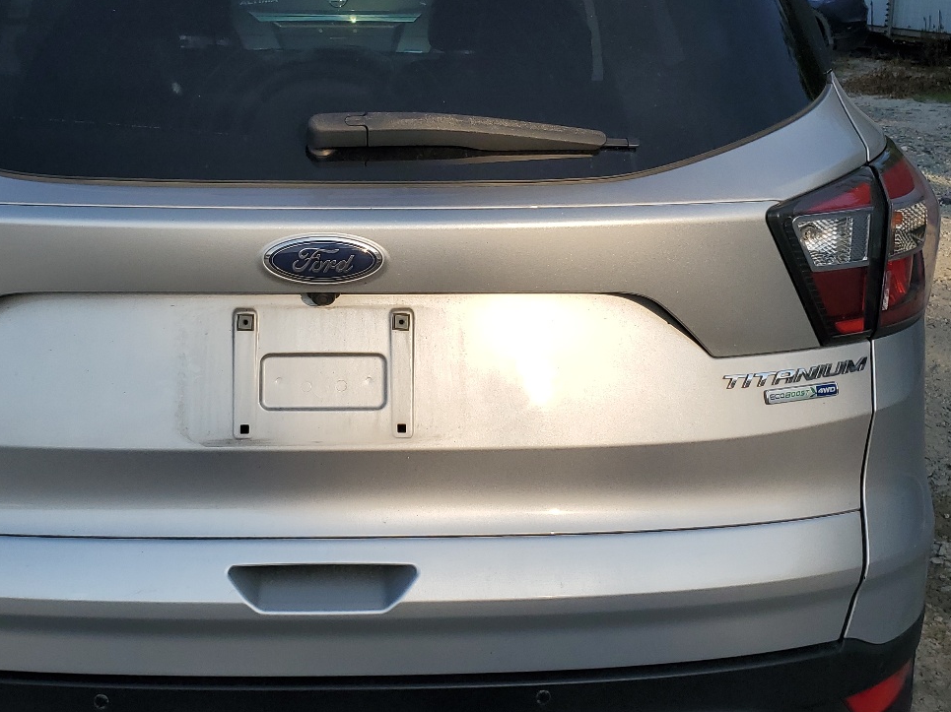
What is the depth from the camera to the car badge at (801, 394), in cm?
141.8
